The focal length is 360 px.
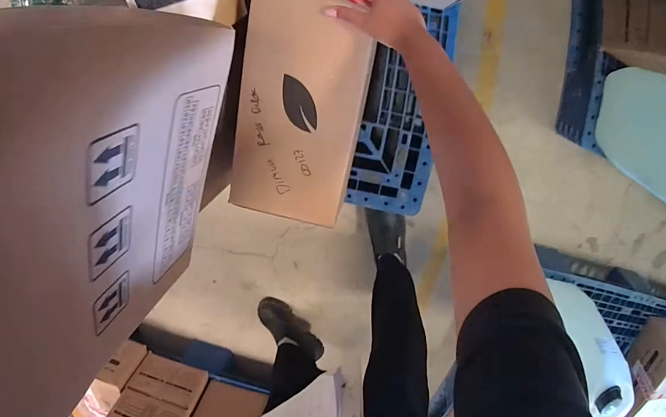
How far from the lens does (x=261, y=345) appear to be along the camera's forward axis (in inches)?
50.17

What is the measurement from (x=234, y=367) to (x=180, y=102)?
1.221 m

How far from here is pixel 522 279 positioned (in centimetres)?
22.7

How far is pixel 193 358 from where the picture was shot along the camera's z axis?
1.238m

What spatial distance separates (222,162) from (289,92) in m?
0.225

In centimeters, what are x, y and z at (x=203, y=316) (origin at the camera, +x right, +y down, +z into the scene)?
(-47.8, 40.5, 125.1)

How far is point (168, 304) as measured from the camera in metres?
1.249

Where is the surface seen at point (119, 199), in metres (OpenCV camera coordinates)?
(-0.145, -0.008, 0.217)

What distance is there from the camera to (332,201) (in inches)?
22.04

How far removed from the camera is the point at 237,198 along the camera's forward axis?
577 mm

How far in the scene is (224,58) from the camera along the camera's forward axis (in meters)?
0.311

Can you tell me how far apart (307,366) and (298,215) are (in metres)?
0.634

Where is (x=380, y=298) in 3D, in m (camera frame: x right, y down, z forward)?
(0.113, 0.205, 0.816)

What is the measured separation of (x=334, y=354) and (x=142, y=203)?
1000mm

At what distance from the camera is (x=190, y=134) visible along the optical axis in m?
0.298

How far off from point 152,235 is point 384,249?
752 millimetres

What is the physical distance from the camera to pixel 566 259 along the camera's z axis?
0.929m
